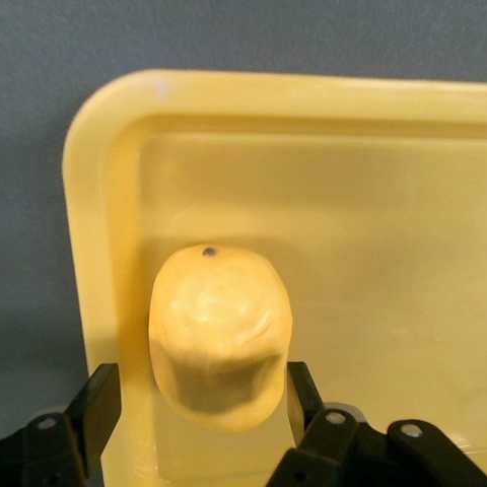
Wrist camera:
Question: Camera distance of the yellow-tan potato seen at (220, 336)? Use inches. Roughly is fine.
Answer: 6 in

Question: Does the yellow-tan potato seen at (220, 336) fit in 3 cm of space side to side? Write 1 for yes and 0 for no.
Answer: 0

